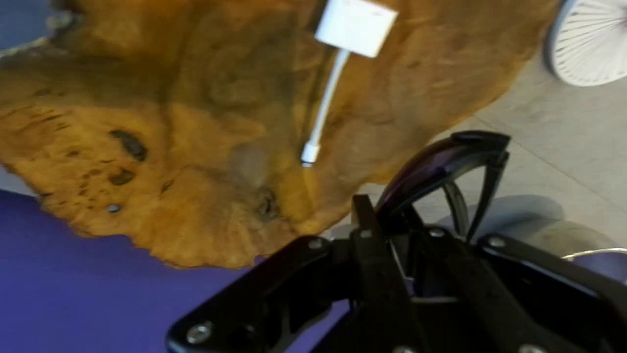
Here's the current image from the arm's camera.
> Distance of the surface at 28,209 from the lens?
approx. 273 mm
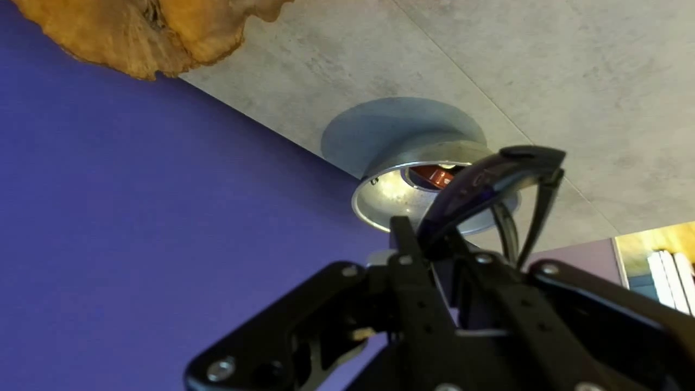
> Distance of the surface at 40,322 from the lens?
approx. 317 mm
